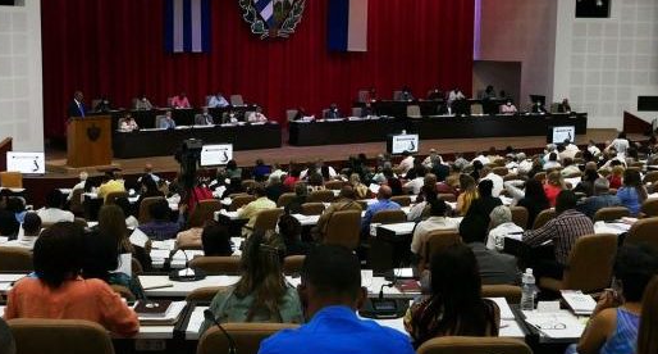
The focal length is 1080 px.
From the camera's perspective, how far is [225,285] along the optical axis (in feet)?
17.6

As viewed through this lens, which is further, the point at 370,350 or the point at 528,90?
the point at 528,90

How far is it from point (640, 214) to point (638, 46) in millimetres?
14287

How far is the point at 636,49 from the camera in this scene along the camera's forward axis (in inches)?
911

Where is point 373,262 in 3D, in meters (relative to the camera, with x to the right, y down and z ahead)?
(0.36, 0.70, 8.86)

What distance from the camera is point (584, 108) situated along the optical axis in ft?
75.8

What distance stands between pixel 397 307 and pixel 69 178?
11003mm

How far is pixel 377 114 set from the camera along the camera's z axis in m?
20.6

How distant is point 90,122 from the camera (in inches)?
635

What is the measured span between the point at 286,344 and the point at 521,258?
17.5 ft

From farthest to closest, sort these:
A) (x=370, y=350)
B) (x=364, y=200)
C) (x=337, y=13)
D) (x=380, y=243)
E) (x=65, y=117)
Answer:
(x=337, y=13) > (x=65, y=117) > (x=364, y=200) > (x=380, y=243) > (x=370, y=350)

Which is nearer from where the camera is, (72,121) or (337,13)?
(72,121)

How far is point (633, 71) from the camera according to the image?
23.2 metres

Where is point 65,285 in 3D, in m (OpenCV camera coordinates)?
(-1.04, 0.43, 4.18)

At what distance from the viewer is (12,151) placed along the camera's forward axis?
1632 cm

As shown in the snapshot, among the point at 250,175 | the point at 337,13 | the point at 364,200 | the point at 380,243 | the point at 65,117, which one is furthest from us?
the point at 337,13

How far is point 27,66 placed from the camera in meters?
16.9

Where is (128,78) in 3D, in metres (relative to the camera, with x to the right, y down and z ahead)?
(-3.74, -1.83, 20.04)

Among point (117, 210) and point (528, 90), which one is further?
point (528, 90)

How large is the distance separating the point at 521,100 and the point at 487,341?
21280 mm

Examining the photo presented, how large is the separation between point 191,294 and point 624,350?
2.11 meters

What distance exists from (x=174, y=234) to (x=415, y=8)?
1602 centimetres

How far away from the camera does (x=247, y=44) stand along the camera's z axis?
2169 centimetres
